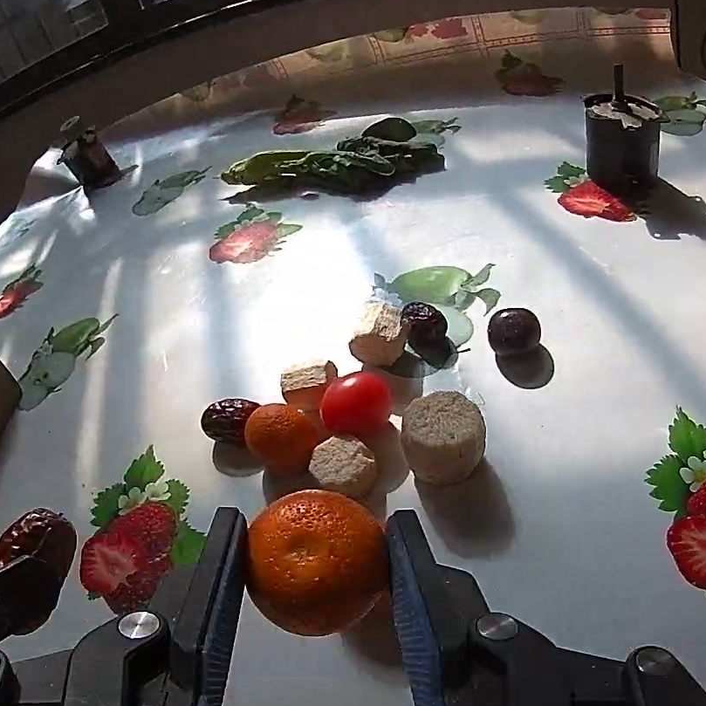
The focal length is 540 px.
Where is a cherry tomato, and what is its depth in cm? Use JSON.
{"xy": [355, 400], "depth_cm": 22.9}
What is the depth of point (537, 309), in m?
0.268
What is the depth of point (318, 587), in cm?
10.3
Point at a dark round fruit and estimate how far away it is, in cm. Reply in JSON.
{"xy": [511, 332], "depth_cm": 24.0}
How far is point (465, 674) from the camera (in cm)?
6.9
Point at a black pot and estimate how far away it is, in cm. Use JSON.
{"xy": [621, 145], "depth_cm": 29.6}
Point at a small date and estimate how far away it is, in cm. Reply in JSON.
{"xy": [230, 420], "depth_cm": 25.3}
